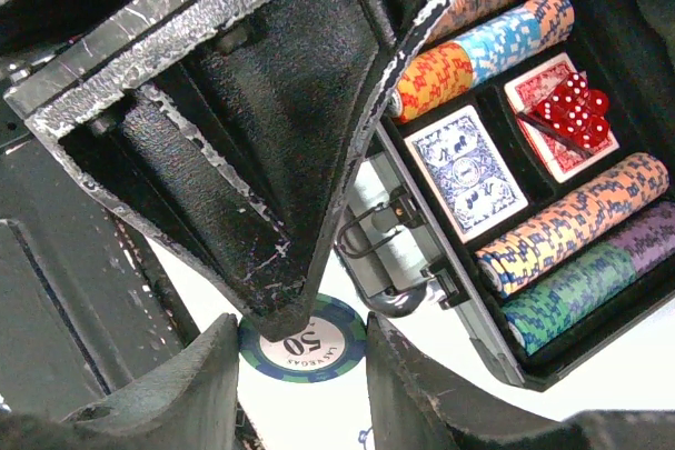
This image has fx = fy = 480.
[request] Project the fingertip-to-blue-backed card deck vector onto the approach axis: how long is it?
[1] 9 inches
[2] 5 inches
[reply] [1] 9 inches
[request] Determine the left-right offset of the blue-backed card deck from the fingertips.
[1] 4 inches to the right
[2] 4 inches to the left
[reply] [1] 4 inches to the right
